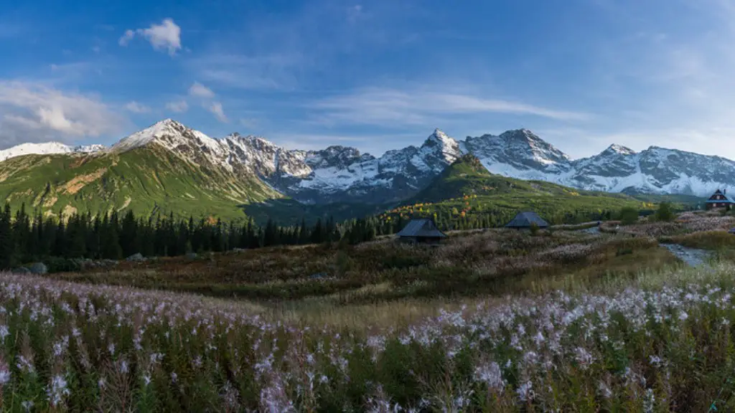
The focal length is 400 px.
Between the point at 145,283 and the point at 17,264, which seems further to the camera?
the point at 17,264

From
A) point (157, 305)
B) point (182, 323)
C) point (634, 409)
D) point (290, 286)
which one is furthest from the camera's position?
point (290, 286)

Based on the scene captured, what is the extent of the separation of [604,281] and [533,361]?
443 inches

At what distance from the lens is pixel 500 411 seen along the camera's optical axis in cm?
290

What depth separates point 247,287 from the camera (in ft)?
98.0

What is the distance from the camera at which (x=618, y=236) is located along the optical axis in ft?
131

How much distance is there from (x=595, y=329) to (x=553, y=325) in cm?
65

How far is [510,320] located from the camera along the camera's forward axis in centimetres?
636

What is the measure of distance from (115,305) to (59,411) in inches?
281

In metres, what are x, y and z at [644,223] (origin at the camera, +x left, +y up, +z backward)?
(-44.85, -2.73, -64.69)

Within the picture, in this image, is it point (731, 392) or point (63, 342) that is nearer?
point (731, 392)

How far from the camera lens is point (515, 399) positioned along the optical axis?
336 centimetres

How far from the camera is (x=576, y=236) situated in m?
52.4

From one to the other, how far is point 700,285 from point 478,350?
762cm

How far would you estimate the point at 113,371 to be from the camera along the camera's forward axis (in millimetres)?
4512

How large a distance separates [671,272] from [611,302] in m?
7.99

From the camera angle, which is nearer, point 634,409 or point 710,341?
point 634,409

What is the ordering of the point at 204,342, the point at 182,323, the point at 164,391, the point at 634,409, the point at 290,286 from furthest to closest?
the point at 290,286, the point at 182,323, the point at 204,342, the point at 164,391, the point at 634,409

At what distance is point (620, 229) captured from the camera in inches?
2084

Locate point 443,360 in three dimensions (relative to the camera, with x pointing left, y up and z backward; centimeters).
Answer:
(-95, -192, -498)

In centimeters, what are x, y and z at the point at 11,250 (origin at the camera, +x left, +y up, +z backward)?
(5989, -742, -6706)

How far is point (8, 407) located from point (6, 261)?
8237cm

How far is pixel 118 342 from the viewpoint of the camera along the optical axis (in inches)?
239
